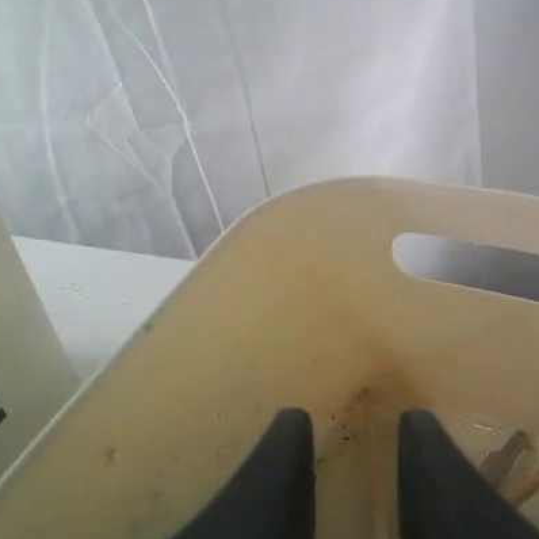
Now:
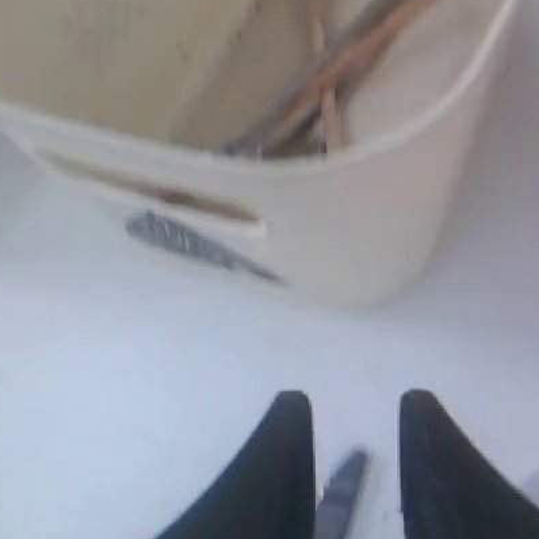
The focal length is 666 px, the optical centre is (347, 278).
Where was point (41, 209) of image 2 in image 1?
out of view
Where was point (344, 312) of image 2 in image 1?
out of view
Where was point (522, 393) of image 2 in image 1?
out of view
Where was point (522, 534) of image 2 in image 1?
on the gripper
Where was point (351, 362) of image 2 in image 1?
out of view
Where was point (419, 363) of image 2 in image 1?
out of view
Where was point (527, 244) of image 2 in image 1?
out of view
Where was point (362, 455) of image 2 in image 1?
out of view
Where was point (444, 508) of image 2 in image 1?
on the gripper
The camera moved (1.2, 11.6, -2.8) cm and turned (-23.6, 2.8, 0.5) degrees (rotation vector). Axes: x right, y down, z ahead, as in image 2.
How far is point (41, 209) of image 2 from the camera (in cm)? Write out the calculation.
In image 1: out of view, so can't triangulate
Depth ≈ 32.4 cm
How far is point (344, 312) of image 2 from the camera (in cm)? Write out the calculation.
In image 1: out of view, so can't triangulate
Depth ≈ 28.9 cm
